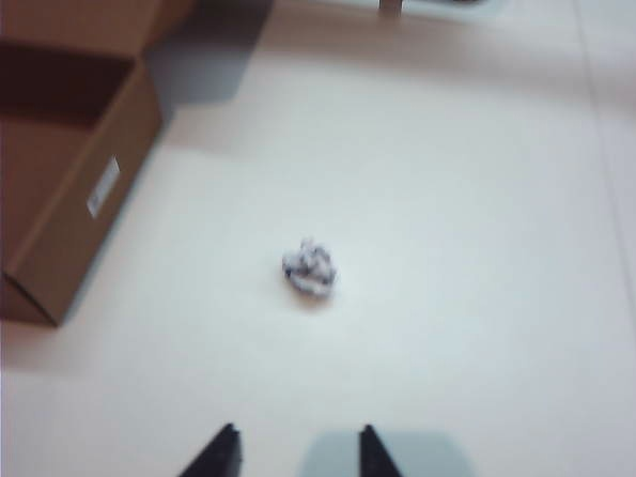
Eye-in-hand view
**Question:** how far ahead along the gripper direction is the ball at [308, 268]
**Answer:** around 7.6 inches

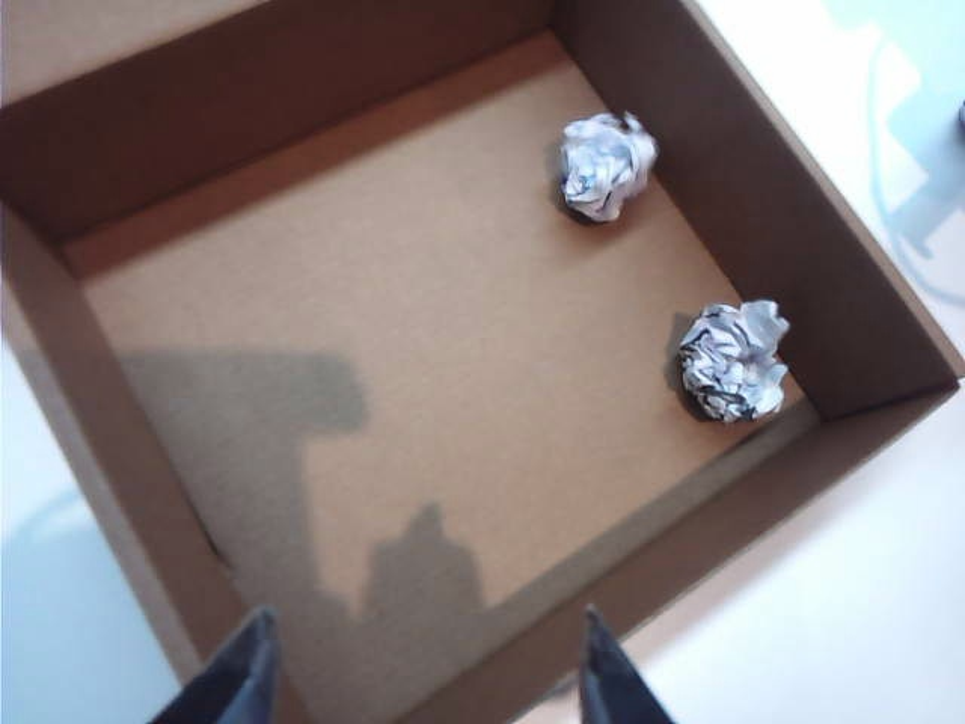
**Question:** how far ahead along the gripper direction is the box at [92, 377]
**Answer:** around 3.7 inches

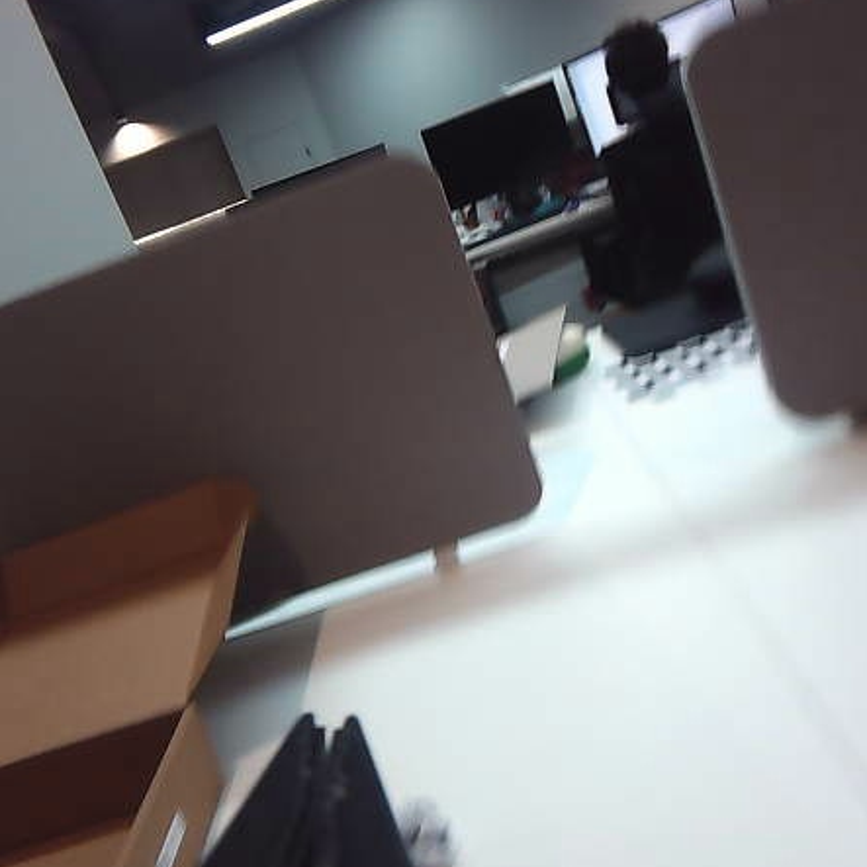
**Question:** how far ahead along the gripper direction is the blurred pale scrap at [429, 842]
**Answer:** around 8.2 inches

